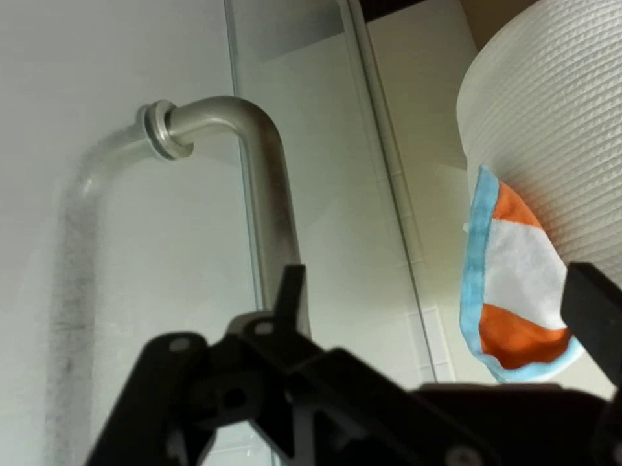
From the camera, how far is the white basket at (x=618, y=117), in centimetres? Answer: The camera is 40.9cm from the white basket at (x=618, y=117).
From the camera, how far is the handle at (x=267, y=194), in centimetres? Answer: The camera is 22.0cm from the handle at (x=267, y=194).
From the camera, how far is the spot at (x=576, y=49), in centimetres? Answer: The camera is 44.2cm from the spot at (x=576, y=49).
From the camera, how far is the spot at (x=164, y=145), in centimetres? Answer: The camera is 25.2cm from the spot at (x=164, y=145).
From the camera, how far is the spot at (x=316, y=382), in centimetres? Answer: The camera is 8.9cm from the spot at (x=316, y=382).
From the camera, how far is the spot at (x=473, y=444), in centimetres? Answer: The camera is 7.0cm from the spot at (x=473, y=444).
